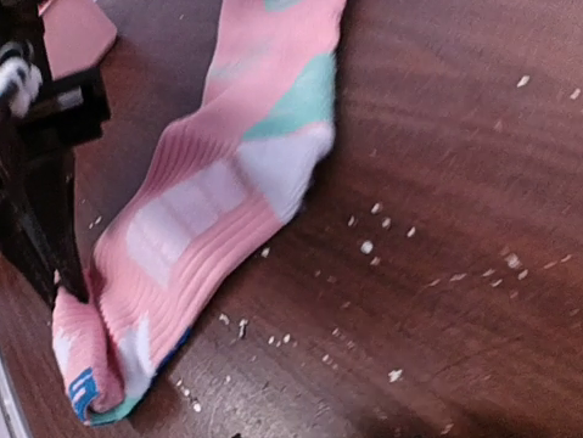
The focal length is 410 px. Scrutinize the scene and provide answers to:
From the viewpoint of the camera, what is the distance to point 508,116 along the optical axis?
0.14 m

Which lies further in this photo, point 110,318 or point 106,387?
point 110,318

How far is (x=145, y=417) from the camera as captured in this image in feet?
0.50

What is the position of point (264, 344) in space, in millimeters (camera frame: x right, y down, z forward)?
(-10, 44, 141)

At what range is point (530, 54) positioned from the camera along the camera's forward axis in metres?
0.14

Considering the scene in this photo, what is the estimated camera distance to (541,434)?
8.6cm

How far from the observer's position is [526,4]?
0.16 meters

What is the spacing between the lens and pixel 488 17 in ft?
0.54

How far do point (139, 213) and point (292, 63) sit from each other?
4.05 inches

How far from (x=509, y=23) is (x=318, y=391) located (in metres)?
0.17

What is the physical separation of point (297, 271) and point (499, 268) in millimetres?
70

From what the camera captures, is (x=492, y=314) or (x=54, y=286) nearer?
(x=492, y=314)

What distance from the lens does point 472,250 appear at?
0.12m

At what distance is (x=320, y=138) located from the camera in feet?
0.54

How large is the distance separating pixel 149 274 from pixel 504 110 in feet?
0.53

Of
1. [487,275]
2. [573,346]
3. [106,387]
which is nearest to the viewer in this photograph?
[573,346]

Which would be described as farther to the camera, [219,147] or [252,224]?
[219,147]

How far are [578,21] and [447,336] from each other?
0.493ft

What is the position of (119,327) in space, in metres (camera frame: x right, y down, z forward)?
(-0.078, 0.048, 0.171)

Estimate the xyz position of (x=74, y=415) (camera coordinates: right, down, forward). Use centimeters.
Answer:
(-11.1, 9.7, 17.3)

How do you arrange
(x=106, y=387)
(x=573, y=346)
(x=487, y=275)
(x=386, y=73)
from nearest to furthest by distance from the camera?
1. (x=573, y=346)
2. (x=487, y=275)
3. (x=106, y=387)
4. (x=386, y=73)

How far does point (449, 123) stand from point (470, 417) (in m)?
0.10

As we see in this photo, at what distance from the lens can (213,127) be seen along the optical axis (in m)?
0.19
